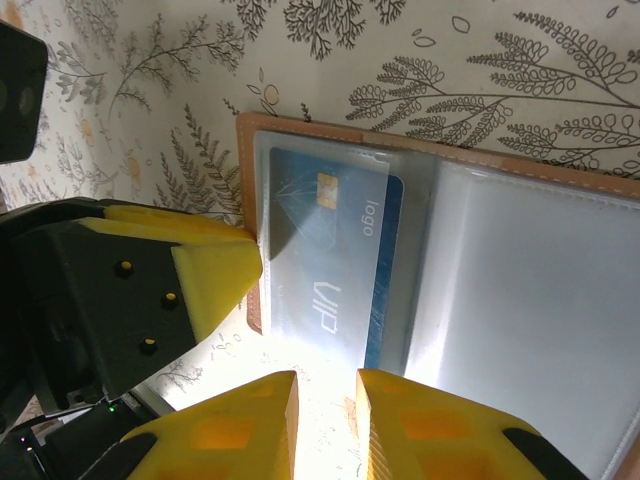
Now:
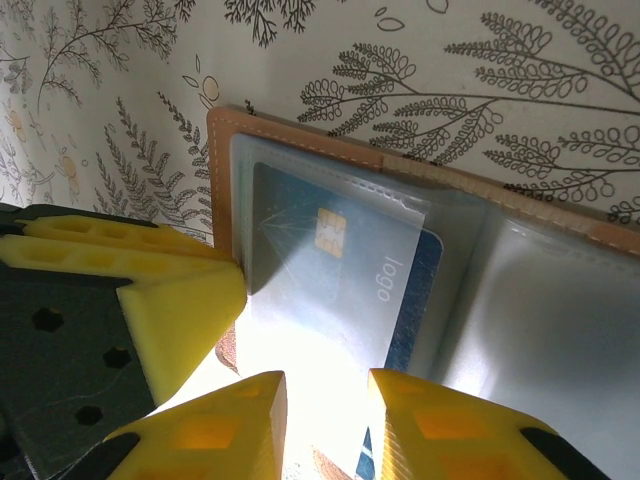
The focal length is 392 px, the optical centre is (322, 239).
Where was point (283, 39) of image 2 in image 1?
[336, 54]
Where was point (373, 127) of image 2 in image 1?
[409, 122]
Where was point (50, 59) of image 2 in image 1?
[126, 74]
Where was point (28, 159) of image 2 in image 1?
[94, 161]
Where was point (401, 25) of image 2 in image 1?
[433, 42]
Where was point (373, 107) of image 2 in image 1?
[409, 106]
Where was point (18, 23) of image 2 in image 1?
[99, 45]
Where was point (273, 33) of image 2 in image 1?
[328, 49]
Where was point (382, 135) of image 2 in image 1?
[416, 128]
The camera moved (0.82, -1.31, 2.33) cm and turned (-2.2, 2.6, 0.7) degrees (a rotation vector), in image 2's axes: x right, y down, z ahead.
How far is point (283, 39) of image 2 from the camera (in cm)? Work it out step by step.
In image 1: (336, 54)
Lens distortion: small
With the camera's turn undone = (336, 54) rotated by (2.2, -2.6, -0.7) degrees = (316, 35)
Disparity in x = 316 - 283 = 33 px
Pixels from centre = 316 - 322 = -6 px
Depth = (focal length * move right - pixels from centre * move ahead) / disparity = (392 * 0.82 - (-6) * 2.33) / 33 = (321.44 - (-13.98)) / 33 = 335.42 / 33 = 10.2 cm
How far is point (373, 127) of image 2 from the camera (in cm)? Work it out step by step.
In image 1: (409, 122)
Lens distortion: small
With the camera's turn undone = (409, 122) rotated by (2.2, -2.6, -0.7) degrees = (390, 106)
Disparity in y = 106 - 127 = -21 px
Pixels from centre = 106 - 239 = -133 px
Depth = (focal length * move down - pixels from centre * move ahead) / disparity = (392 * (-1.31) - (-133) * 2.33) / (-21) = (-513.52 - (-309.89)) / (-21) = -203.63 / (-21) = 9.7 cm
